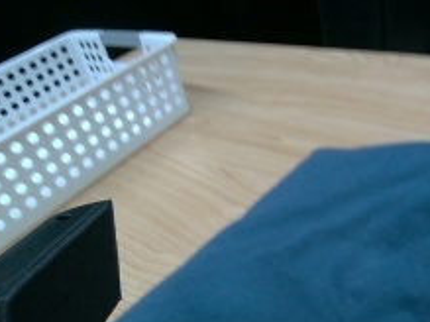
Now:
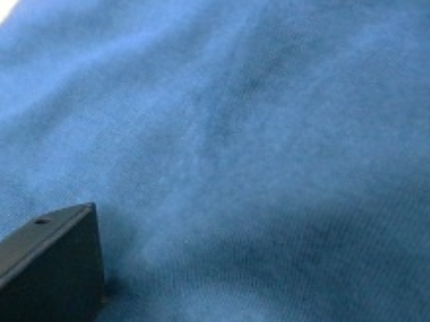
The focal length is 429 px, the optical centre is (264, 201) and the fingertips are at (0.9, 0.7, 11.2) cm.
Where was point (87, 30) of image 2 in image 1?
[315, 213]
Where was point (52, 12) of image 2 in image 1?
[298, 205]
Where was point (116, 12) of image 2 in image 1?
[330, 208]
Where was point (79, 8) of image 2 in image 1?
[312, 205]
